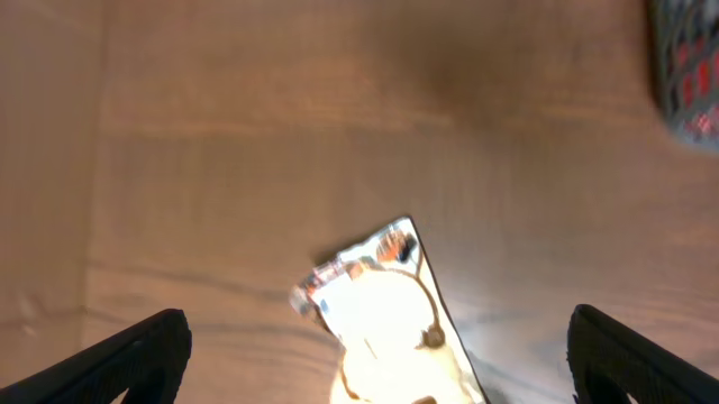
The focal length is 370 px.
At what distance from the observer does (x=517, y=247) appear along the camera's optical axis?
1.156 ft

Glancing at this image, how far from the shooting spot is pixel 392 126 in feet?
1.29

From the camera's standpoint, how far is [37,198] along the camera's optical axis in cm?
45.5

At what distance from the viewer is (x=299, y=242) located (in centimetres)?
41.7

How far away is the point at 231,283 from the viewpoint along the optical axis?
1.440ft

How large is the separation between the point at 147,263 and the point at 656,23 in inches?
23.88

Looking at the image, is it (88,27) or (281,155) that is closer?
(281,155)

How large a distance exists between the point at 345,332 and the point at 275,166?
0.670ft

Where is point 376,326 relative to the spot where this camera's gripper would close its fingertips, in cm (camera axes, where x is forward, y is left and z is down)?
(26.6, -1.5, 8.9)

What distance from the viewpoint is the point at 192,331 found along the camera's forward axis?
452 mm

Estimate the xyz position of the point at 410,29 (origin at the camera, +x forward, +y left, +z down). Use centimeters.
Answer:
(39.4, -5.2, -18.8)

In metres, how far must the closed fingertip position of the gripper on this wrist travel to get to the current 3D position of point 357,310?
0.27

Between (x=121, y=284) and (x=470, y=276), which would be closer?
(x=470, y=276)

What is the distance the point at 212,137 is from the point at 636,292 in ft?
1.58

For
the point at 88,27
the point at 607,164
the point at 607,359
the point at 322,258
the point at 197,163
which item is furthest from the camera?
the point at 88,27

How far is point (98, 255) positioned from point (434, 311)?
462 mm

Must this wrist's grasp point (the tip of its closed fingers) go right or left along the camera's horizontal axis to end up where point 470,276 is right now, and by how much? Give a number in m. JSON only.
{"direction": "right", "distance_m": 0.108}

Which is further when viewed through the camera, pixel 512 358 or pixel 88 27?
pixel 88 27

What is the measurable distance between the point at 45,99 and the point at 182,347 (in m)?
0.54

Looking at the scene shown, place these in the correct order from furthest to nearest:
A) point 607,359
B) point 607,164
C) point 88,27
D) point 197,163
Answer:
1. point 88,27
2. point 197,163
3. point 607,164
4. point 607,359

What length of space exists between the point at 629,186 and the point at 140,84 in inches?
23.28

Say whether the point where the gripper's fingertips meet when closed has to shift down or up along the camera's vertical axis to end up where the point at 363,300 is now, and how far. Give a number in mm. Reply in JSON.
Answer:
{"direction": "down", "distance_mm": 63}

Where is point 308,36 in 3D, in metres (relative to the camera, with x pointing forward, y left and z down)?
(0.428, 0.064, -0.196)

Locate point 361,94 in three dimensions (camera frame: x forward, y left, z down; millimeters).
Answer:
(406, 2, -120)

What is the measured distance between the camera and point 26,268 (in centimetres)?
44.8

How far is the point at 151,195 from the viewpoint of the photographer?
0.48 metres

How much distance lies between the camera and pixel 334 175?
409 mm
